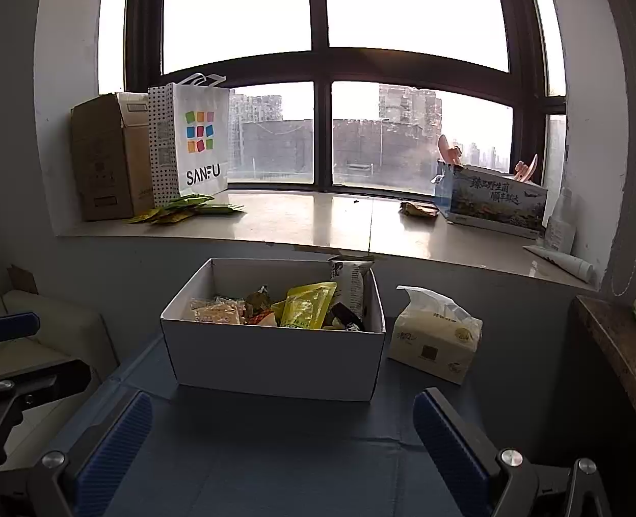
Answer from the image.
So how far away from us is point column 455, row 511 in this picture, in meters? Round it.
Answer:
approx. 0.24 m
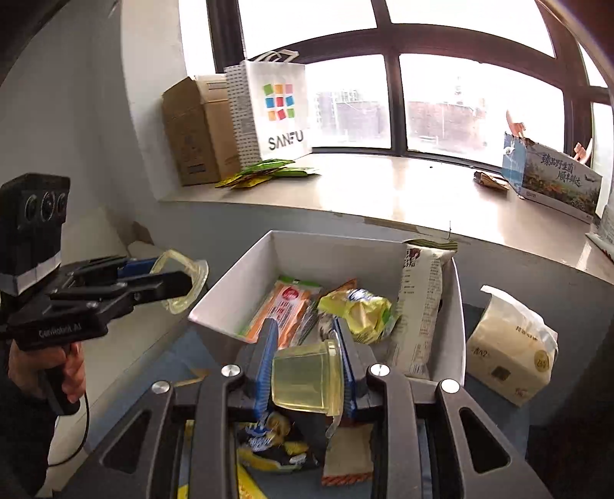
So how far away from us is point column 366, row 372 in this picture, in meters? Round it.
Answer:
approx. 0.08 m
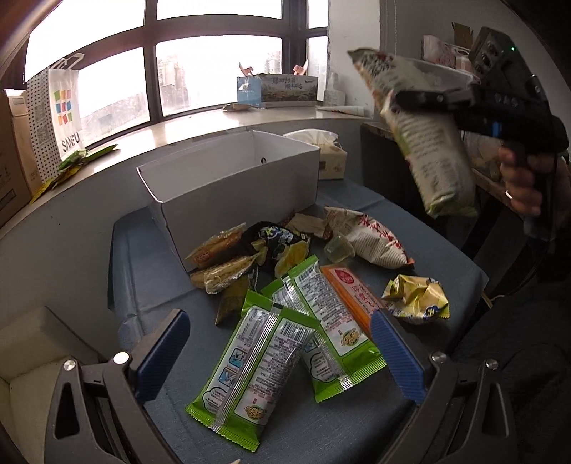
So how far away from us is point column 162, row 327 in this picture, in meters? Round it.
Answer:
approx. 0.09 m
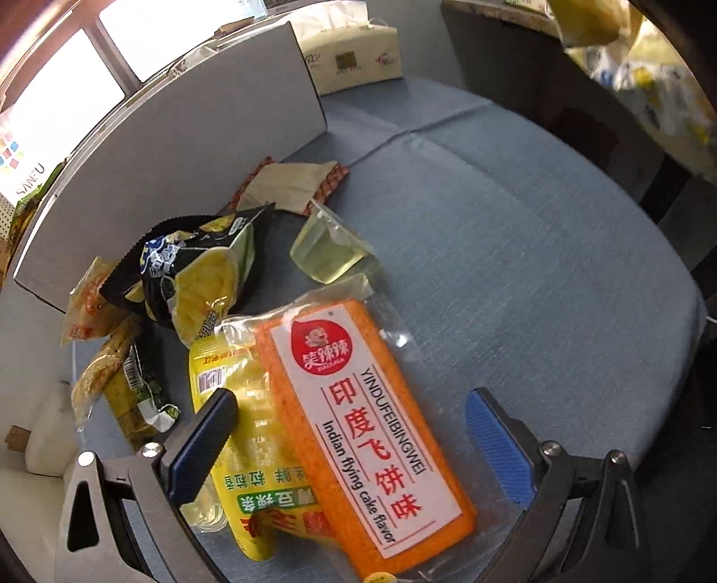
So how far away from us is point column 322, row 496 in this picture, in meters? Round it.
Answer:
approx. 0.09 m
